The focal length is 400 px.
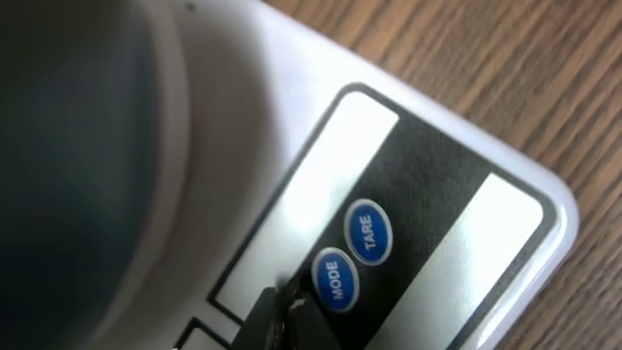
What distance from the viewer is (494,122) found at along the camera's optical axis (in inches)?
4.25

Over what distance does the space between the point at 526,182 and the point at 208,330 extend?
86 millimetres

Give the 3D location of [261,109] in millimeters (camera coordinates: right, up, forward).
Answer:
(-13, 17, 102)

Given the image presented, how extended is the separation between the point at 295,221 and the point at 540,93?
2.81 inches

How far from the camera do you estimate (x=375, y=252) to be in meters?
0.097

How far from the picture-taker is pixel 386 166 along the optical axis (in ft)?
0.314

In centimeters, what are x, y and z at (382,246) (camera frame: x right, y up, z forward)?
(1.7, -1.7, 9.6)

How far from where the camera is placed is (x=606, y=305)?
10.0 centimetres

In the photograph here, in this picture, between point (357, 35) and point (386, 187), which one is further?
point (357, 35)

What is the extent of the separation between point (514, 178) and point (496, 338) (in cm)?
3.7

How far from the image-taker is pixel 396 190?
9.5cm

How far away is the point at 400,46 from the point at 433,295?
0.069 m

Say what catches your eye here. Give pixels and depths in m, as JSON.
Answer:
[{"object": "scale", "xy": [267, 107], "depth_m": 0.102}, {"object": "MODE button", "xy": [333, 280], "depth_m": 0.099}]

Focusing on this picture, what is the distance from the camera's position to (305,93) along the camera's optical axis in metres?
0.100

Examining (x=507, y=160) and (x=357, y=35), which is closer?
(x=507, y=160)

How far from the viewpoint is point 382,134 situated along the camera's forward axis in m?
0.096

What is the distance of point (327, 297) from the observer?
0.099 m
